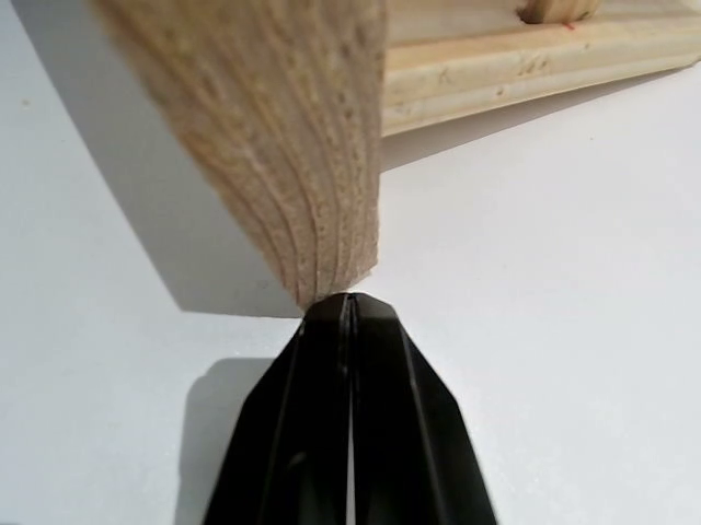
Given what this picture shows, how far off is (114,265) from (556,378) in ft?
0.46

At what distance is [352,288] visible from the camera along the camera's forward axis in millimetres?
104

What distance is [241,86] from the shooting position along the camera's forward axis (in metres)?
0.05

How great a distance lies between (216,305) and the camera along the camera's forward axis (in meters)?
0.10

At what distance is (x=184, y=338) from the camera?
0.312 feet

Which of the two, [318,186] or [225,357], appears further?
[225,357]

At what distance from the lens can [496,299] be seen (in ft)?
0.36

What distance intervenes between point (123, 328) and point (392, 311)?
0.08 meters

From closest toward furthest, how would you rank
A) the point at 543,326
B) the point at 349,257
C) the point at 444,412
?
the point at 444,412 < the point at 349,257 < the point at 543,326

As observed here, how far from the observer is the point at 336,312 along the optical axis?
80mm

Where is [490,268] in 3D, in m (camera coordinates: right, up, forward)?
(0.049, 0.005, 0.115)

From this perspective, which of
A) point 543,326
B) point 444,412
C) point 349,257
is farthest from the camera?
point 543,326

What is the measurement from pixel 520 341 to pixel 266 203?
0.09 meters

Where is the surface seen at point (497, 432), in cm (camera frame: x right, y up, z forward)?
(4.1, -4.2, 9.2)

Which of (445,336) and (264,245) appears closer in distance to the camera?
(264,245)

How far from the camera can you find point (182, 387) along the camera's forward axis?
8.9 cm

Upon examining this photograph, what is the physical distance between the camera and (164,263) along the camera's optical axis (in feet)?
0.34

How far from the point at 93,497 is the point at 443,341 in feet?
0.32

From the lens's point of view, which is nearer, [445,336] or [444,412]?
[444,412]

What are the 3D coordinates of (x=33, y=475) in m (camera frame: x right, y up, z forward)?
(-0.076, -0.047, 0.078)

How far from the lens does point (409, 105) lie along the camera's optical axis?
0.09 meters
